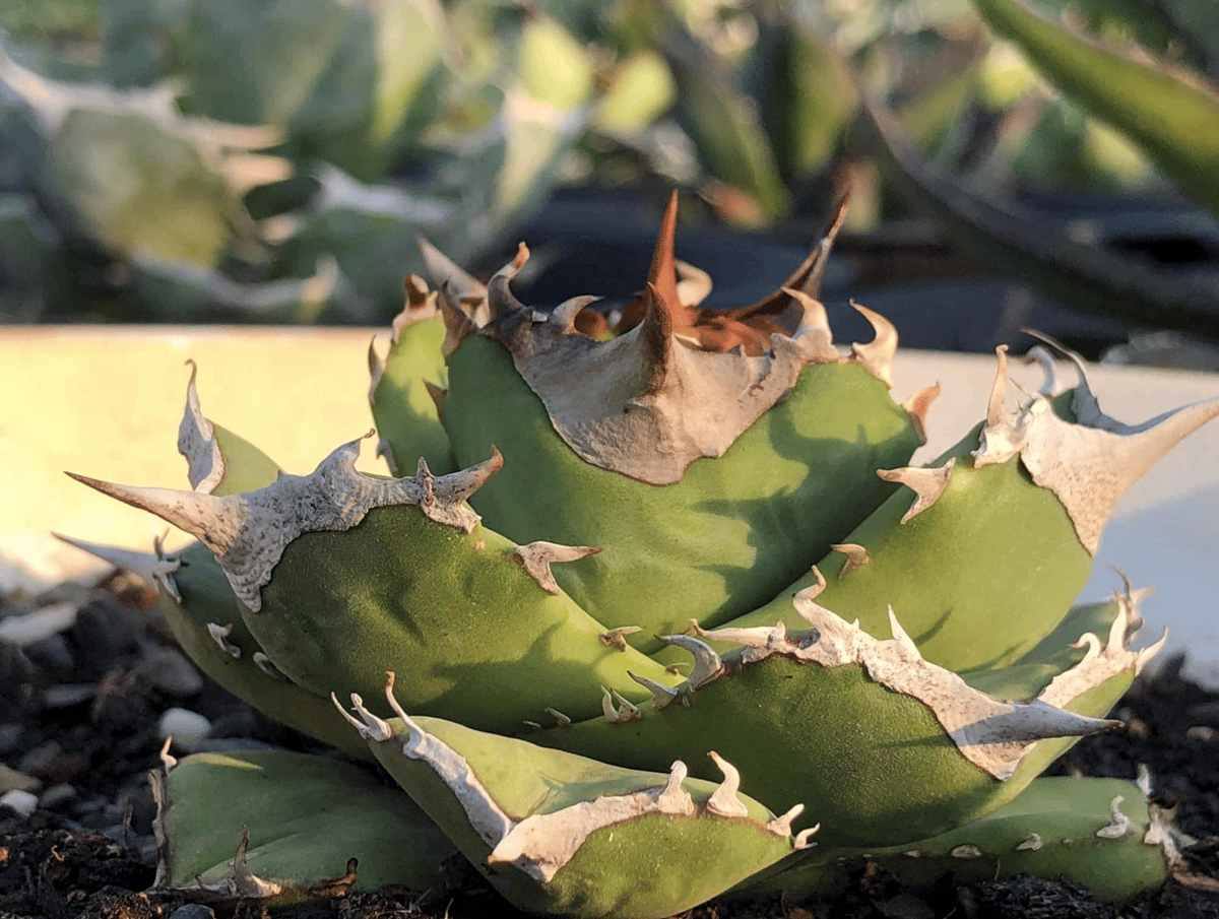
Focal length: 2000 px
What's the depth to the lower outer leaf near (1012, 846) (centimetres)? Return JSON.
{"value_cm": 18.3}

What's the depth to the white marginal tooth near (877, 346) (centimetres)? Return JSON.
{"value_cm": 18.8}

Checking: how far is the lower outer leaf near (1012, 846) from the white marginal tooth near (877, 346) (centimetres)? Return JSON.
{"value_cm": 4.8}

